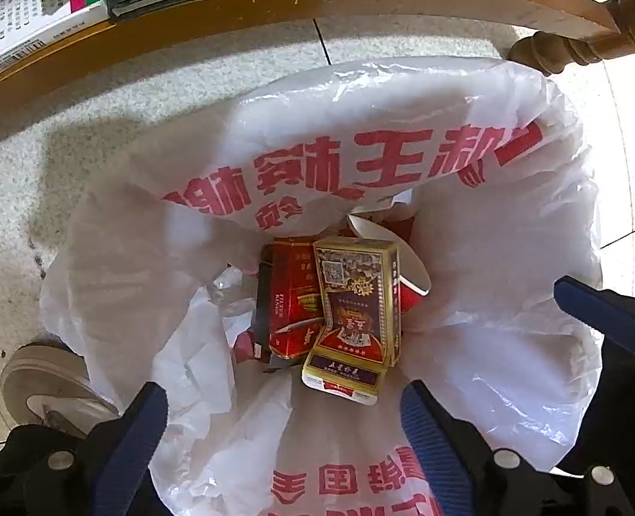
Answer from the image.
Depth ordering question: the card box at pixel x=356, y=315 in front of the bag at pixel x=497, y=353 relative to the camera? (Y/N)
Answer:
N
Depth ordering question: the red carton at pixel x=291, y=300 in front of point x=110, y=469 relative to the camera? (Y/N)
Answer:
N
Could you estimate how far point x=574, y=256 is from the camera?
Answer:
14.4 centimeters
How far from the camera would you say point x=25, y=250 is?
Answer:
28.2 centimeters
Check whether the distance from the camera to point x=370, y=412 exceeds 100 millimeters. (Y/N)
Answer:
Y
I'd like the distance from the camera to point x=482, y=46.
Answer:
35.3 centimeters
